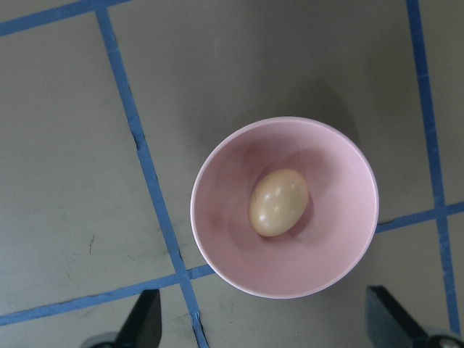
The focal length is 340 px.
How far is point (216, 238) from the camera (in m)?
0.260
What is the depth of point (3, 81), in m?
0.267
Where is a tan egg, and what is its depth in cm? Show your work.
Pixel: (279, 199)
Opposite edges: (252, 227), (303, 177)
Size in the image = √((303 - 252)² + (227 - 177)²) = 71 px
True size ≈ 5.7 cm
Distance from the camera = focal length × true size / size in the image = 340 × 5.7 / 71 = 27.3 cm
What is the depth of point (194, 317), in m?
0.314
